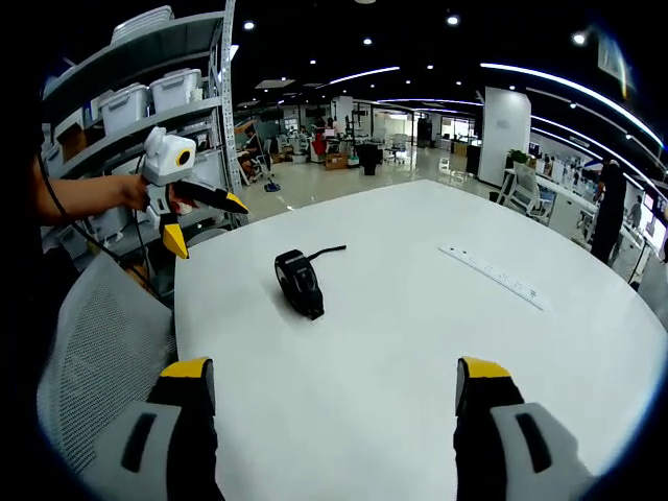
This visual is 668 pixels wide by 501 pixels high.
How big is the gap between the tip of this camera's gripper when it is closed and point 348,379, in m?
0.14

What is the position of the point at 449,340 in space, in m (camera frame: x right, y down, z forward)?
(0.161, 0.120, 0.274)

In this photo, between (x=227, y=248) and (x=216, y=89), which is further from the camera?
(x=216, y=89)

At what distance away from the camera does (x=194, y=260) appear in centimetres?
48.0

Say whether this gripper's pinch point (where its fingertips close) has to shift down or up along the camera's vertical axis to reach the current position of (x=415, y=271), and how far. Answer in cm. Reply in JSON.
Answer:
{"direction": "up", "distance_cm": 3.4}

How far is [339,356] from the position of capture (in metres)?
0.27

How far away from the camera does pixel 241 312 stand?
1.106 feet

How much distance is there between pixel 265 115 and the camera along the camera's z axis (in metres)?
5.03

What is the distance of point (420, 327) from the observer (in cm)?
30.2

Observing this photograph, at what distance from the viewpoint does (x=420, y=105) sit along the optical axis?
4.89m

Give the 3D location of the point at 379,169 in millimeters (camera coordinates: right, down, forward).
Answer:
(901, -1924, 4485)

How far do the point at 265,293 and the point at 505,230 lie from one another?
719mm

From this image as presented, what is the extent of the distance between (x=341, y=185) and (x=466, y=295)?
3.49m

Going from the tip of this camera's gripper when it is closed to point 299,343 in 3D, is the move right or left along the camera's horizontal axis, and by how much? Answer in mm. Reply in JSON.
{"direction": "left", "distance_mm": 58}

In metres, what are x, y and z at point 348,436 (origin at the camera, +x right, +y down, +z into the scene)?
(0.011, 0.191, 0.178)

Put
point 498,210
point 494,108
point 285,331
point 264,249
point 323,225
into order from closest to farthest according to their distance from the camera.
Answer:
1. point 285,331
2. point 264,249
3. point 323,225
4. point 498,210
5. point 494,108

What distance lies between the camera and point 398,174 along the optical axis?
4129 millimetres

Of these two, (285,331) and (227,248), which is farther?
(227,248)

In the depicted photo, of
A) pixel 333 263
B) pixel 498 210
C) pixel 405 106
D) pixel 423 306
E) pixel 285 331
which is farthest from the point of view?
pixel 405 106

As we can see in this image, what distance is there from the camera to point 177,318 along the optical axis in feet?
1.04

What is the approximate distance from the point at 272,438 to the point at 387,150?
588.7 centimetres

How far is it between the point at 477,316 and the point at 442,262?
0.16m

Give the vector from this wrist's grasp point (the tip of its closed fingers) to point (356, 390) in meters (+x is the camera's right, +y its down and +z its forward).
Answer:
(0.018, 0.096, 0.101)

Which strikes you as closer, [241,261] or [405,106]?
[241,261]

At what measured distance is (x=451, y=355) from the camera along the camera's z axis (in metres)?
0.25

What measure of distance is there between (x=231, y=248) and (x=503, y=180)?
5.22m

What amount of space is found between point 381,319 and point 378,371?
0.286ft
